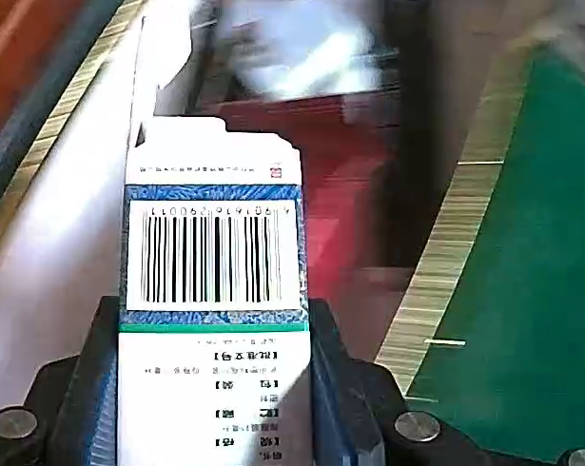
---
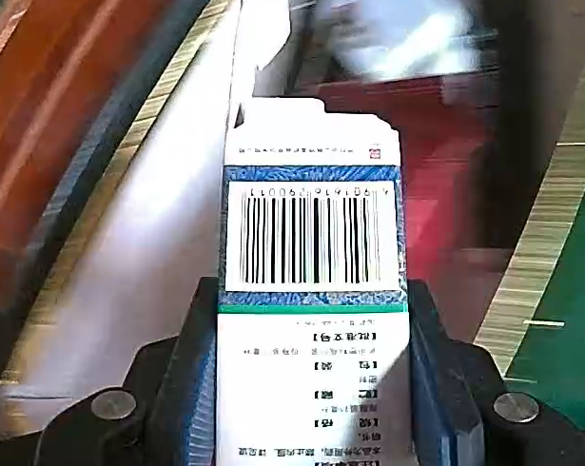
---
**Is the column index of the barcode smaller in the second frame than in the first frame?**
no

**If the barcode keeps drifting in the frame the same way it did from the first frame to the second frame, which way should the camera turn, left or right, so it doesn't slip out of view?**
right

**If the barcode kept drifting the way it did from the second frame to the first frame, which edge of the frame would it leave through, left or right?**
left

